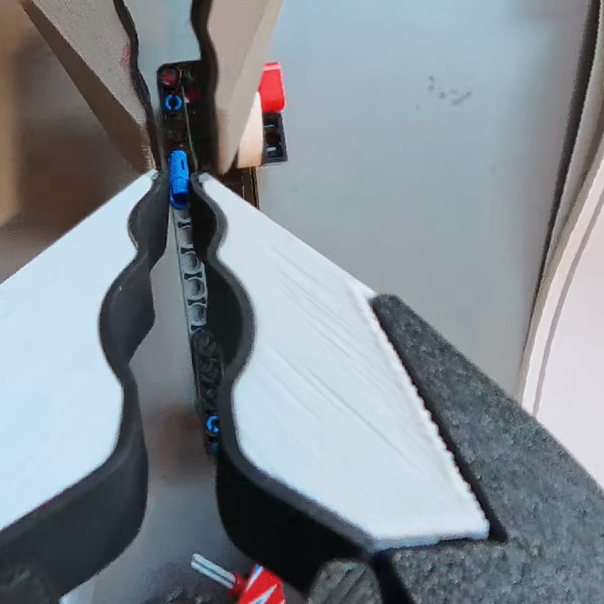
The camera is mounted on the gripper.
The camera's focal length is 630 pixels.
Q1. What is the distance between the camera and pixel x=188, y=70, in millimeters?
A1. 174 millimeters

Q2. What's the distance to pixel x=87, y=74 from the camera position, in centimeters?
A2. 14.1 centimeters

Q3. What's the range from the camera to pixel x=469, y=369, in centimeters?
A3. 9.1 centimeters

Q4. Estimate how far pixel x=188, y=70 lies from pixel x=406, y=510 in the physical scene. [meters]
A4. 0.143 meters

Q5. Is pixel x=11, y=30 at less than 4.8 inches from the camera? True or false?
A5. False

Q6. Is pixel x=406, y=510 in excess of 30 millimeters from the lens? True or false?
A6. True

